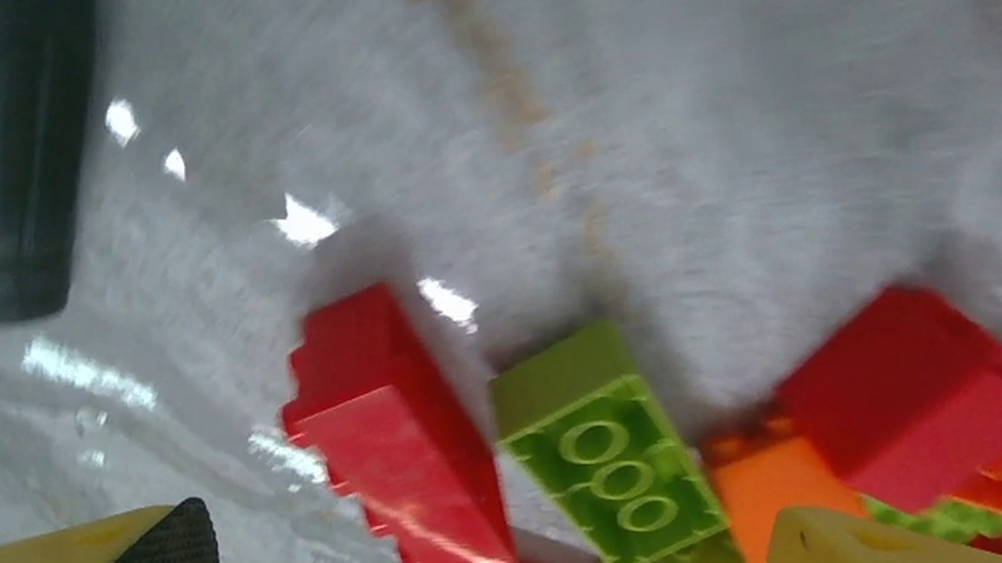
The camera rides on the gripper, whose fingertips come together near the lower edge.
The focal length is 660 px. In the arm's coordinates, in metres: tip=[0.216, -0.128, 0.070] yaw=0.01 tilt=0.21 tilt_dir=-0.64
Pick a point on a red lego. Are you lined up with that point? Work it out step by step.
Red lego: pixel (374, 406)
Spot straight below the gripper: (436, 309)
Error right in the picture ≈ -0.014 m
Error up in the picture ≈ 0.002 m
Picture right, in the arm's axes = (cos(yaw), sin(yaw)) = (cos(0.01), sin(0.01)) = (1.000, 0.010)
Picture up, in the arm's axes = (-sin(yaw), cos(yaw)) = (-0.010, 1.000)
Move = error right × picture right + error up × picture up = -0.014 × (1.000, 0.010) + 0.002 × (-0.010, 1.000) = (-0.014, 0.002) m
Target = tip + move = (0.216, -0.128) + (-0.014, 0.002) = (0.202, -0.126) m
Length of the move = √((-0.014)² + 0.002²) = 0.014 m
Lined up (within 0.02 m)? 0.014 < 0.02, so yes
